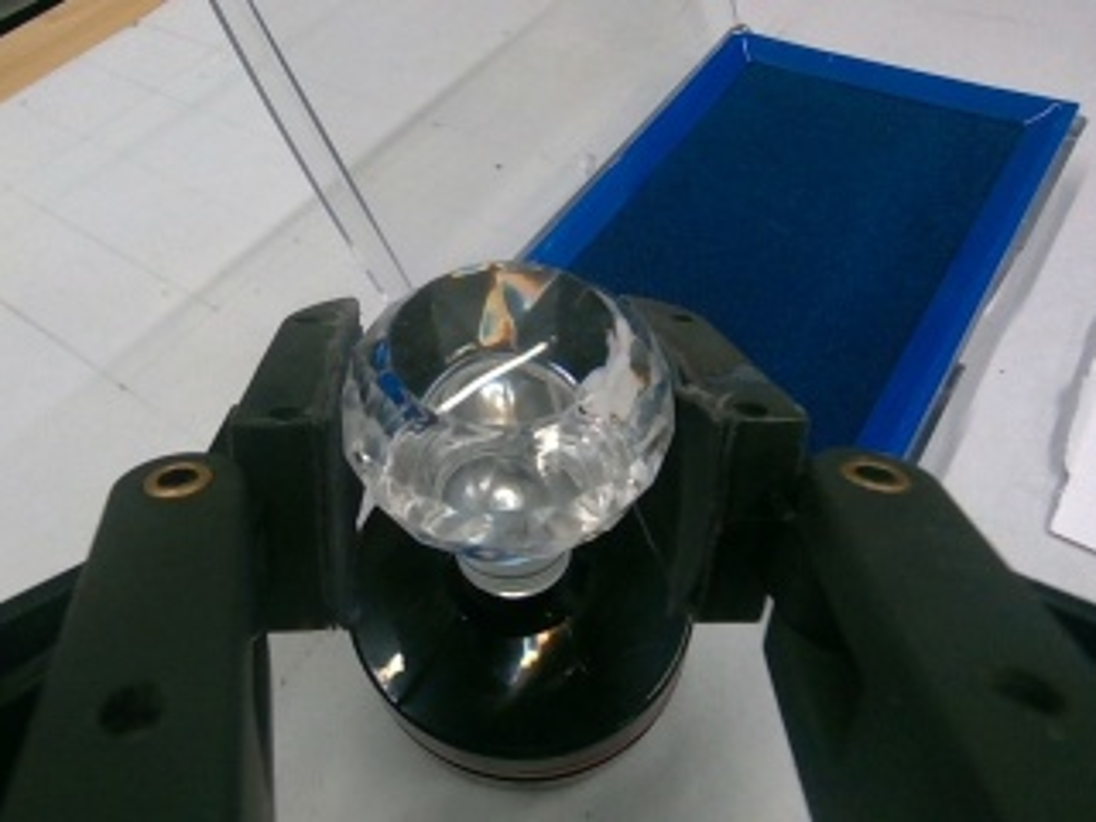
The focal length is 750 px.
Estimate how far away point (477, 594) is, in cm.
9.4
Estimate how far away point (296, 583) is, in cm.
8.5
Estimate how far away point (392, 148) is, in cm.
22.1
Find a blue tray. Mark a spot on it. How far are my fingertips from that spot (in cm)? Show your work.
Where the fingertips would meet: pixel (482, 379), depth ~ 10.8 cm
Blue tray: pixel (810, 203), depth ~ 16.4 cm
Forward = object depth - fingertip depth = 16.4 - 10.8 = 5.6 cm
Right of the fingertips ~ 7.5 cm
Down from the fingertips ~ -4.2 cm
Distance = sqrt(forward**2 + right**2 + down**2) = sqrt(5.6**2 + 7.5**2 + (-4.2)**2) = 10.3 cm
